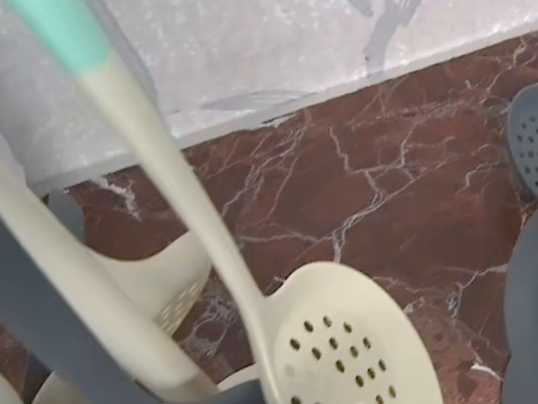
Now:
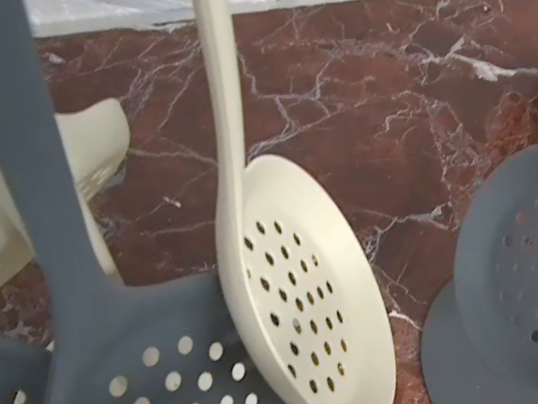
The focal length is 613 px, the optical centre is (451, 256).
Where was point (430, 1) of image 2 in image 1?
[507, 50]
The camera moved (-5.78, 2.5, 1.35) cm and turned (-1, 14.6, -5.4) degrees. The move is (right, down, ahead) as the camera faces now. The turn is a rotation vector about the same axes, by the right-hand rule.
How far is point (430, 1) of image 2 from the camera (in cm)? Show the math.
In image 1: (507, 50)
Lens distortion: small, but non-square pixels can throw off triangulation
Depth ≈ 56.5 cm
